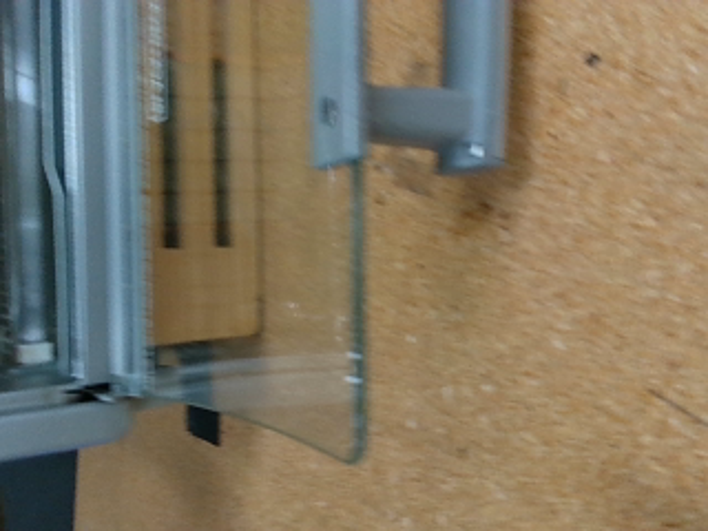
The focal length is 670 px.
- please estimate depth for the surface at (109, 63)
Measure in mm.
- 296 mm or so.
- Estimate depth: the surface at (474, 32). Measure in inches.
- The camera is 7.2 in from the surface at (474, 32).
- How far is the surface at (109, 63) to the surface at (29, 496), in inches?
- approx 22.8 in
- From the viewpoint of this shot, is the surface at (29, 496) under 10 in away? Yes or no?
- No.
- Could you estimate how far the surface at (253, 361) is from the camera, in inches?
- Roughly 13.2 in.
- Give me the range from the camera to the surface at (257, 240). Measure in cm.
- Close to 33.2 cm.
